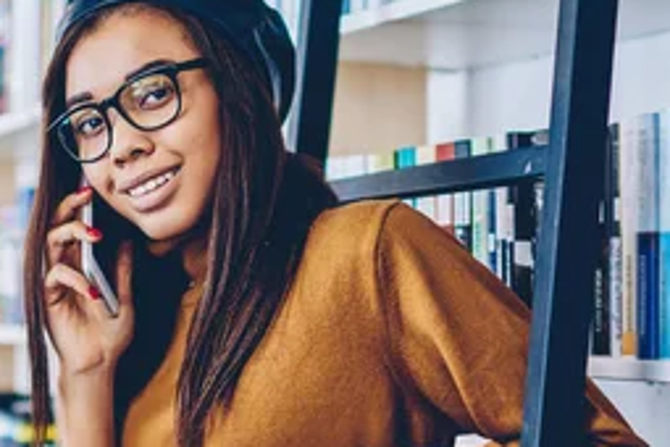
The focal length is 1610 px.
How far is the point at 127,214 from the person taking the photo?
4.87 ft

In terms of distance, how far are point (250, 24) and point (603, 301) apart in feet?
1.39

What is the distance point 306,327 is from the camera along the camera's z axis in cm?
137

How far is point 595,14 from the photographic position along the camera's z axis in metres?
1.36

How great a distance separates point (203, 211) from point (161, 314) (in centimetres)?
13

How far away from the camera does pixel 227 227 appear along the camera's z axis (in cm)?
141

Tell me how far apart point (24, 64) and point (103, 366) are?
140 cm

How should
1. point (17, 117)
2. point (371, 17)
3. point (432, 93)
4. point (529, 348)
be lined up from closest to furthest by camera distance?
1. point (529, 348)
2. point (371, 17)
3. point (432, 93)
4. point (17, 117)

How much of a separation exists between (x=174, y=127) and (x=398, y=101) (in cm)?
82

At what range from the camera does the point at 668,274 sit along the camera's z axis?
1484 millimetres

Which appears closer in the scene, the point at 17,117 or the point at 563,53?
the point at 563,53

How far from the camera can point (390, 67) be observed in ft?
7.31

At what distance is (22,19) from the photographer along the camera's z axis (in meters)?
2.82

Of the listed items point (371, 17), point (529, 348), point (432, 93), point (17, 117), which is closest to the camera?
point (529, 348)

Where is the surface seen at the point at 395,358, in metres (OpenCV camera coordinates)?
(0.05, 0.11, 1.37)

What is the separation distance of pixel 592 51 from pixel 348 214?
243 millimetres

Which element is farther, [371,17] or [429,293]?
[371,17]

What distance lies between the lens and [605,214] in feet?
5.10

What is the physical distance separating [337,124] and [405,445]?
32.3 inches

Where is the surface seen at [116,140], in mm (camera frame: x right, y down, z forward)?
(-198, -75, 1460)

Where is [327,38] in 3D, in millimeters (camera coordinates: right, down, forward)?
(-9, -201, 1767)

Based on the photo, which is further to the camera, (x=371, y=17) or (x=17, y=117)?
(x=17, y=117)

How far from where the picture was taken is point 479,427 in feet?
4.43
